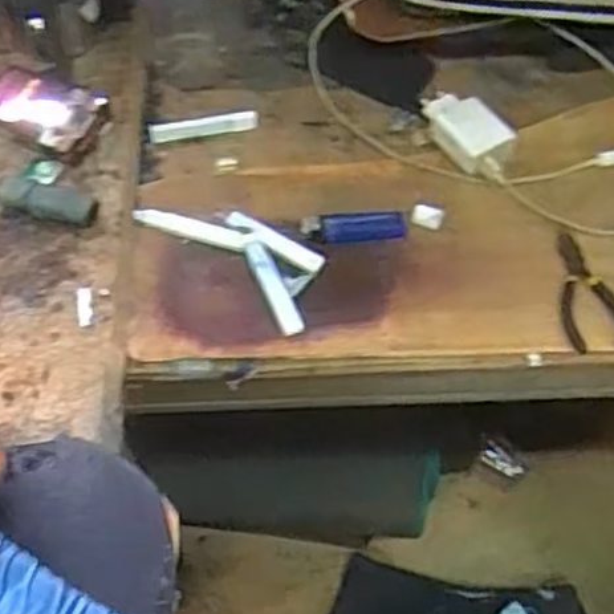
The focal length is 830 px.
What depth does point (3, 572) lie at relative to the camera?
0.45m

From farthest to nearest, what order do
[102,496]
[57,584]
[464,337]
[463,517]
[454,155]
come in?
1. [463,517]
2. [454,155]
3. [464,337]
4. [102,496]
5. [57,584]

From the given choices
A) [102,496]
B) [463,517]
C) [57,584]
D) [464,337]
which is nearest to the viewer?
[57,584]

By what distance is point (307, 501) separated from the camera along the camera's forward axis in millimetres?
1207

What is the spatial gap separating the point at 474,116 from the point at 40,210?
0.36 meters

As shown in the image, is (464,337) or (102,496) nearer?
(102,496)

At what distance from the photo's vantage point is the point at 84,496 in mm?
516

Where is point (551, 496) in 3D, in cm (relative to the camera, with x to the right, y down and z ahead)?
(39.4, 31.0, 137.6)

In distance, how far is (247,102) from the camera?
0.74 meters

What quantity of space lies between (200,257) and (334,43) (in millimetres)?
252

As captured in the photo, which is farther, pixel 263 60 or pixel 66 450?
pixel 263 60

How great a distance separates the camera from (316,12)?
795mm

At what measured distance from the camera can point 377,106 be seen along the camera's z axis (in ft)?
2.46

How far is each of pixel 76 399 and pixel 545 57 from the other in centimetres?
51.7

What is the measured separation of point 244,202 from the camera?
0.67 meters

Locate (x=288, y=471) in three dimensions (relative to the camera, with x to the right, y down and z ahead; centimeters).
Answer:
(-2.9, 24.0, 120.3)

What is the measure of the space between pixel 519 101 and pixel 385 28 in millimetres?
151

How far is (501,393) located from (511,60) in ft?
1.00

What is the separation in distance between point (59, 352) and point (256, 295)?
0.499 ft

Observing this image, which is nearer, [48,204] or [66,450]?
[66,450]

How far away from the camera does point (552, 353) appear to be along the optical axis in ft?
2.06

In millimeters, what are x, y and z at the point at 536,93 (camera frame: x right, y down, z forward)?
(210, -196, 798)

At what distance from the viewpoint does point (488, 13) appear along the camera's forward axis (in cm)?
73.1
